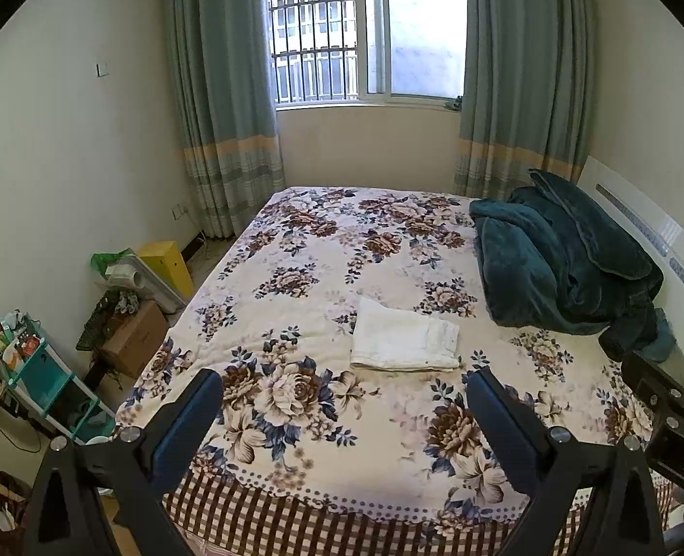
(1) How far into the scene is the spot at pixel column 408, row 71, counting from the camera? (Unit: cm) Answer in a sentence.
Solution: Measured from the camera, the spot at pixel column 408, row 71 is 145.6 centimeters away.
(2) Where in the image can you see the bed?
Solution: column 322, row 445
